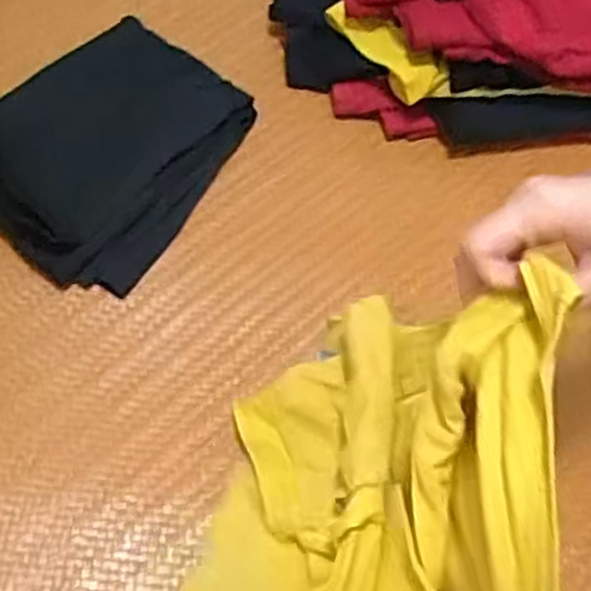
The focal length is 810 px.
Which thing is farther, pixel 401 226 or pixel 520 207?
pixel 401 226

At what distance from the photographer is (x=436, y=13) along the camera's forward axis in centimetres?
67.2

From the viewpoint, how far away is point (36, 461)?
0.561 m

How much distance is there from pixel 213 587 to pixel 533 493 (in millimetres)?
235

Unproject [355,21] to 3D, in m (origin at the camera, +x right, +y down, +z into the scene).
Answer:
(0.054, -0.248, 0.720)

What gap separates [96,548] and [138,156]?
292mm

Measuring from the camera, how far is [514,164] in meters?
0.751

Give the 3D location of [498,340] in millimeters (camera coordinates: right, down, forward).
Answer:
(99, 21, 420)

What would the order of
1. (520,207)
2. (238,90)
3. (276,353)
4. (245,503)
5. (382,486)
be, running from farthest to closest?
(238,90)
(276,353)
(245,503)
(382,486)
(520,207)

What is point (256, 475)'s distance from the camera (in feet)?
1.854

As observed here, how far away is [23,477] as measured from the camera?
555 millimetres

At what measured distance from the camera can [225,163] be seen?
2.268ft

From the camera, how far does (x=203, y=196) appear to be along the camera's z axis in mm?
678

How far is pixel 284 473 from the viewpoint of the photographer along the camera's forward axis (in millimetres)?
554

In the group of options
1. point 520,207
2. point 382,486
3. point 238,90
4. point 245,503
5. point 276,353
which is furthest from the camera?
point 238,90

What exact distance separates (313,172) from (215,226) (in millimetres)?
104

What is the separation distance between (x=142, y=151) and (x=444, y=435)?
33.9cm

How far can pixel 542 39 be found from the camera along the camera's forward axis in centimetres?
68.3

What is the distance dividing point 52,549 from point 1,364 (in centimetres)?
13.9

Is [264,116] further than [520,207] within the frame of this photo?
Yes

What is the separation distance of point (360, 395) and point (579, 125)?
389 millimetres

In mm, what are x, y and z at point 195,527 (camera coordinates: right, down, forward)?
(-69, 154, 560)

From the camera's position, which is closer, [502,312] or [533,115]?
[502,312]
